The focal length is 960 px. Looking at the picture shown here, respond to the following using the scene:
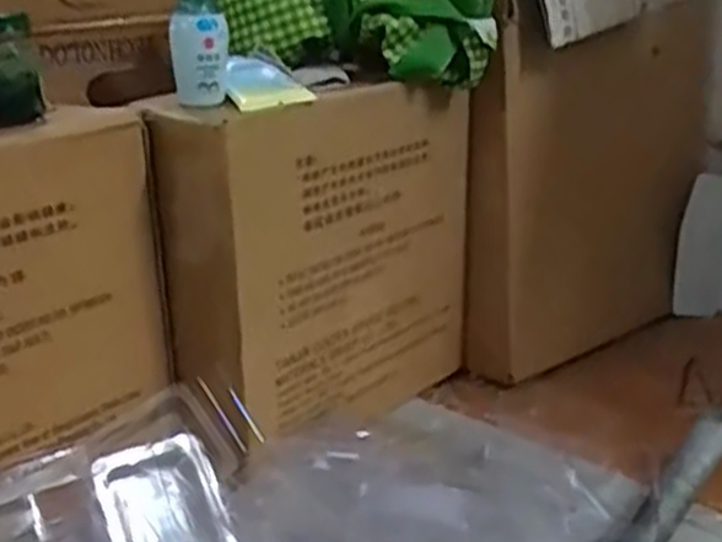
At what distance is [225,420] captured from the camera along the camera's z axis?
26.33 inches

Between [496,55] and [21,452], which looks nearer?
[21,452]

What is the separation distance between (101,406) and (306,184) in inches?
8.16

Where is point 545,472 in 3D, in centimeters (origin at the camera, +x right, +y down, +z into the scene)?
(12.4, 13.6, 65.9)

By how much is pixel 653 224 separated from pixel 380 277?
1.189 feet

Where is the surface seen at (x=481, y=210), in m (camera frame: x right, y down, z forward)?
(0.105, -0.052, 0.837)

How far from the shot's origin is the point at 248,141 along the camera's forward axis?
0.616 metres

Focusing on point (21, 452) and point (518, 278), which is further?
point (518, 278)

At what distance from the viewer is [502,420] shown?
2.421ft

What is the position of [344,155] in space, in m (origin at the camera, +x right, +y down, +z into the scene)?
(-0.012, -0.085, 0.703)

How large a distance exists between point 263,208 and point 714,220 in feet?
1.785

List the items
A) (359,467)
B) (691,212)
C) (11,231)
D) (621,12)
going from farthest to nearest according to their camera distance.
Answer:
(691,212), (621,12), (359,467), (11,231)

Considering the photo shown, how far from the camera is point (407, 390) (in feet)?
2.725

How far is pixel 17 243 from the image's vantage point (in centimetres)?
57.8

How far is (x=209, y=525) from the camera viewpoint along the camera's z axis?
0.588 meters

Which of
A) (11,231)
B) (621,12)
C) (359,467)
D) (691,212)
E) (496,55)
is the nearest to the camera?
(11,231)

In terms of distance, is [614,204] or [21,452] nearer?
[21,452]

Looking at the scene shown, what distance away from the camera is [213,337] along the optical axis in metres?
0.673

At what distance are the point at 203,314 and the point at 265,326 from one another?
0.049 metres

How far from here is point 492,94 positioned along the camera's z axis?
2.621ft

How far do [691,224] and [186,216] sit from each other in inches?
22.19

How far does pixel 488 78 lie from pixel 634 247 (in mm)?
288

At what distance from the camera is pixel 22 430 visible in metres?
0.604
